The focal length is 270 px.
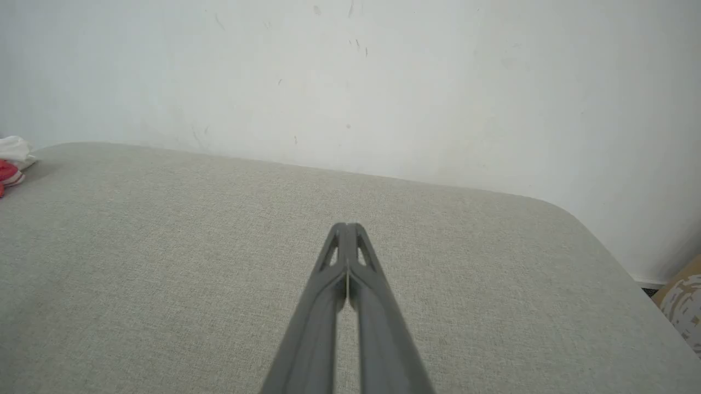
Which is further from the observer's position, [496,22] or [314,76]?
[314,76]

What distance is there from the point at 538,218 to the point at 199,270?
1.614 feet

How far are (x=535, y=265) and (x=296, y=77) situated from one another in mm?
557

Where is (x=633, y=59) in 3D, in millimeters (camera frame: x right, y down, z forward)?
(513, -287, 455)

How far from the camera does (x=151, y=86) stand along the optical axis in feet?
2.071

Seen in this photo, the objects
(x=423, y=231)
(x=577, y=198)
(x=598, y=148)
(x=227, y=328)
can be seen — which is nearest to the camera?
(x=227, y=328)

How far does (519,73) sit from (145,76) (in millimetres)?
824

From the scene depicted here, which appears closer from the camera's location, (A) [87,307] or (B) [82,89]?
(A) [87,307]

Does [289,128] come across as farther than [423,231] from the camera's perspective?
Yes

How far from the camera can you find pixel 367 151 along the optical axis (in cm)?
64.3

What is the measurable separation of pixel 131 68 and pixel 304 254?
0.685 metres

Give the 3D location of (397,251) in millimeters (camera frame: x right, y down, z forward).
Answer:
(56, 42, 325)

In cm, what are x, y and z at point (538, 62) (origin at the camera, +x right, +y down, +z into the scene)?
(34.9, -29.0, 48.6)

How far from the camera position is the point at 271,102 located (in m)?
0.610

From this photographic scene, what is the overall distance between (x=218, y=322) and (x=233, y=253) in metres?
0.083

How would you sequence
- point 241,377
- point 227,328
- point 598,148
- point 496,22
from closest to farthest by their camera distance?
point 241,377 < point 227,328 < point 496,22 < point 598,148

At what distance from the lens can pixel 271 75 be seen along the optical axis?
1.891 feet

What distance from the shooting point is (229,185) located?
424mm

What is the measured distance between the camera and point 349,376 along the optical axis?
0.214 m

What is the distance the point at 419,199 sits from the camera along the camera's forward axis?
17.25 inches

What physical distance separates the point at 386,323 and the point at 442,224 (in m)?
0.338

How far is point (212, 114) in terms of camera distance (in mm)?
650

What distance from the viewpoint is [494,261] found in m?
0.330
